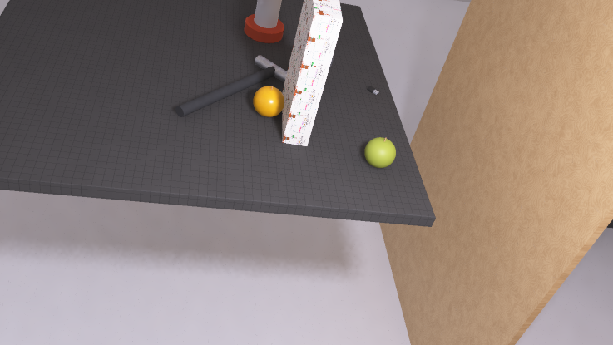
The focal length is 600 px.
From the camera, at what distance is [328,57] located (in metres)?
1.142

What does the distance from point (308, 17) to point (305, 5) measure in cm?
9.2

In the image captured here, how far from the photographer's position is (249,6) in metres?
1.722

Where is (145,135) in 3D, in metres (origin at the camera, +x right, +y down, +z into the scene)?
(-0.322, -0.075, 1.194)

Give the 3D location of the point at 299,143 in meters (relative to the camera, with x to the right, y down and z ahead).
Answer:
(-0.014, -0.062, 1.276)

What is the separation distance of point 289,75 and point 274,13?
0.968 ft

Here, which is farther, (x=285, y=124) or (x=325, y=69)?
(x=285, y=124)

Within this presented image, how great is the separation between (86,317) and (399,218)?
3.980 ft

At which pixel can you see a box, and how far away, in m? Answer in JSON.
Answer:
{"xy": [310, 58], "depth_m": 1.142}

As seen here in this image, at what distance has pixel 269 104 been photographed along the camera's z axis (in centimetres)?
128.9

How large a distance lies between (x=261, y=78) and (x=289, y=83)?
126mm

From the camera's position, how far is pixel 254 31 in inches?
61.36

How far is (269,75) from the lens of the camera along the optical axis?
1435mm

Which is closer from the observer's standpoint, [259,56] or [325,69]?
[325,69]

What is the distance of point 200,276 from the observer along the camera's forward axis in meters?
2.145

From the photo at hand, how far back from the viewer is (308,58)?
1142 mm

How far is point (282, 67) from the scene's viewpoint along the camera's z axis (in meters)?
1.506
